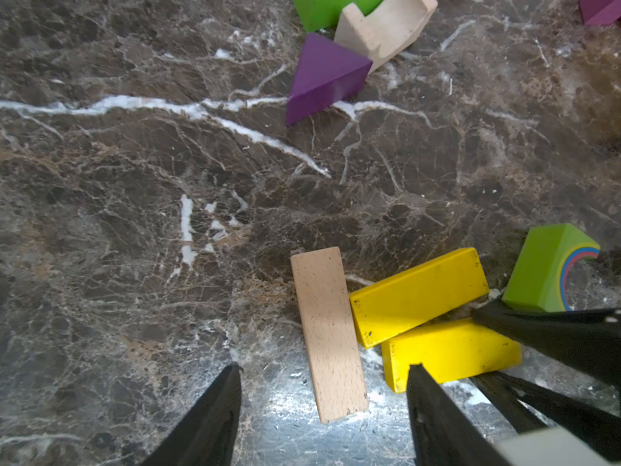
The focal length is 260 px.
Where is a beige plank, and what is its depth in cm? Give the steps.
Location: (337, 372)
Edges: (304, 339), (354, 330)
Apparent size = sqrt((354 - 304)^2 + (339 - 330)^2) = 51 px
True size: about 2.9 cm
Distance = focal length * true size / apparent size = 260 * 2.9 / 51 = 14.8 cm
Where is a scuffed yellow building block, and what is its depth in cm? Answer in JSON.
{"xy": [399, 303], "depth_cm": 15.8}
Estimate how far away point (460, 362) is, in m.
0.161
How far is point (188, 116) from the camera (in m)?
0.161
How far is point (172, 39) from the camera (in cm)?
16.4
